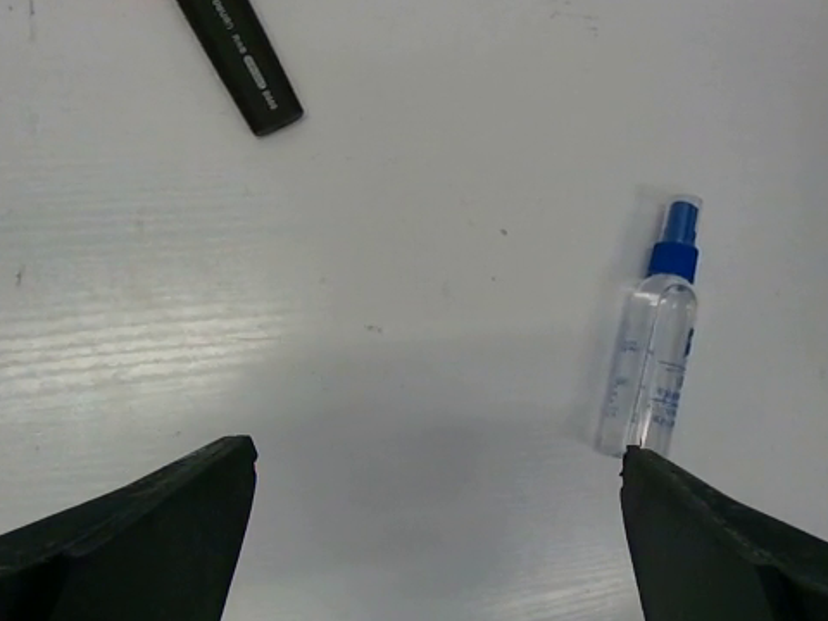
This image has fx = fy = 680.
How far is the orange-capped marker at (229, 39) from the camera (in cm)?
28.3
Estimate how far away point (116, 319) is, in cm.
27.5
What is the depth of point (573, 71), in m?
0.328
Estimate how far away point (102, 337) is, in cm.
27.3
